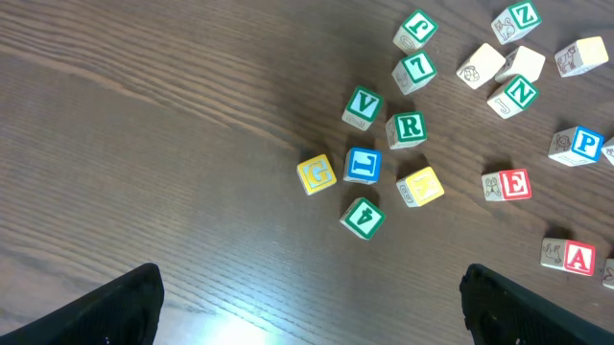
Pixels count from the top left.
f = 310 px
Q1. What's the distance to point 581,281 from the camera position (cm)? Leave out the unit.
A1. 33.0

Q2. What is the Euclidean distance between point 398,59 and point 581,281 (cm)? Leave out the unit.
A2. 31.1

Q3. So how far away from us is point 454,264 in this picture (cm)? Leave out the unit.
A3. 32.7

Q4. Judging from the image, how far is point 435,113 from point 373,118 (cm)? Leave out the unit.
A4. 8.6

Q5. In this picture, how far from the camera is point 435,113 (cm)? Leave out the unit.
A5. 34.9

